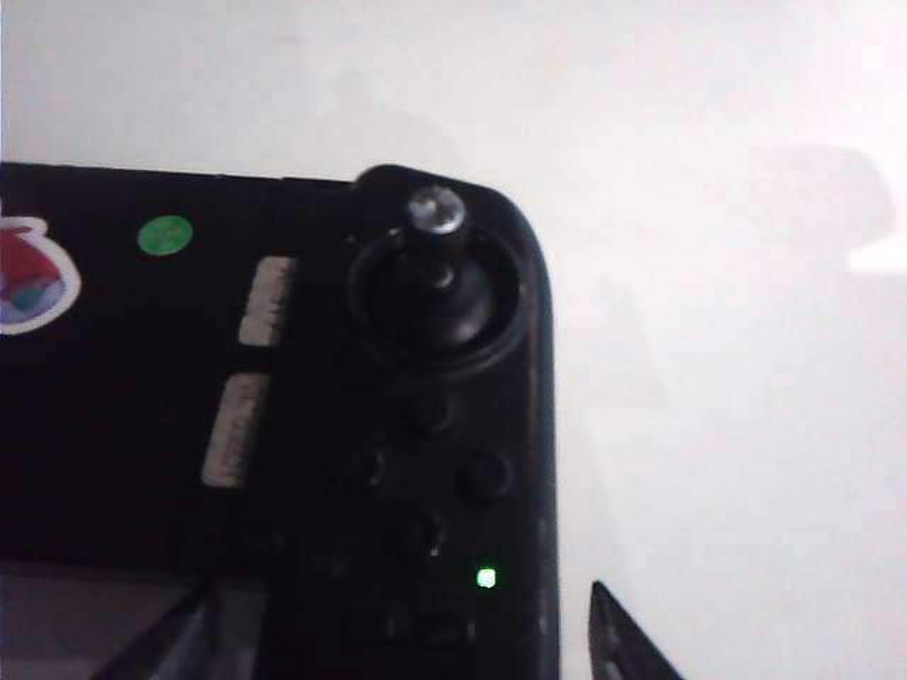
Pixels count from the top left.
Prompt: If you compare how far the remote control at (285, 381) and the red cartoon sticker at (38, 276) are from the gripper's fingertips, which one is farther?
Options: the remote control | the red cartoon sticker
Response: the red cartoon sticker

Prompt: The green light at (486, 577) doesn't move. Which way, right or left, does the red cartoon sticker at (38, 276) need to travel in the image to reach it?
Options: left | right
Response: right

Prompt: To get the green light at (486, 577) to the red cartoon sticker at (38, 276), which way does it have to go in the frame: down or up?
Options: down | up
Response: up

